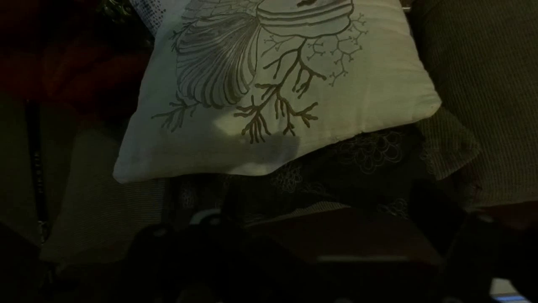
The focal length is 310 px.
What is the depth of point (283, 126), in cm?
35.3
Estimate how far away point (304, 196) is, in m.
0.407
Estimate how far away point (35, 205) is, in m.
0.921
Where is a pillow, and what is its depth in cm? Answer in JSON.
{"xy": [286, 75], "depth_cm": 35.6}
